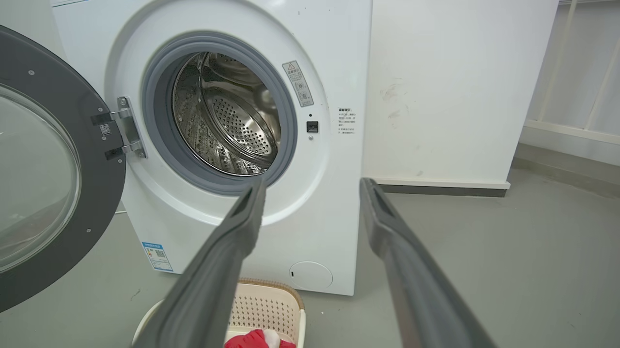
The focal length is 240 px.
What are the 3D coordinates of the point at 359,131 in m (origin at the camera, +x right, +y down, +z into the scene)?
(0.094, -0.074, 0.431)

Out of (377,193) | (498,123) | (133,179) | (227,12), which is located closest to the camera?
(377,193)

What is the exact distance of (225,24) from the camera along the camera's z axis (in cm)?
40.4

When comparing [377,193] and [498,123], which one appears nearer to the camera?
[377,193]

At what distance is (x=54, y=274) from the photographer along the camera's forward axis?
419mm

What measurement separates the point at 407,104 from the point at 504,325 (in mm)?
754

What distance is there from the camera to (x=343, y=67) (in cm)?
38.9

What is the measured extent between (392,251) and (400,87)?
0.97m

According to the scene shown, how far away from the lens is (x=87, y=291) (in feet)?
2.31

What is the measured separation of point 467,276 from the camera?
69.6 cm

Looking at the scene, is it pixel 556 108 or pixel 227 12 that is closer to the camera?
pixel 227 12

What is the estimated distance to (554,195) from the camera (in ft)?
3.40

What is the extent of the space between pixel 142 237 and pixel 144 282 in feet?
0.58

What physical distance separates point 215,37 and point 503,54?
962mm

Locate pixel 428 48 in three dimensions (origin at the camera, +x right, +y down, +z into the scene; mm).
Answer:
(435, -448, 846)

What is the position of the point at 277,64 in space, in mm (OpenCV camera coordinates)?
(-53, -193, 422)

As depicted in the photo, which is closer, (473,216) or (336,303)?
(336,303)

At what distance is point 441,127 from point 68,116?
1.11 m

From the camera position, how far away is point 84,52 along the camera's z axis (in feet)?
1.49

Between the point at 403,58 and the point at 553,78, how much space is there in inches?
33.82

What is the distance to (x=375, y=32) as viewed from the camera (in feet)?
2.79

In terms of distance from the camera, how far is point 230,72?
2.671 ft

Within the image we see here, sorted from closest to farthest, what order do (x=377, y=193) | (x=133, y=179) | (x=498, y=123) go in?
(x=377, y=193), (x=133, y=179), (x=498, y=123)
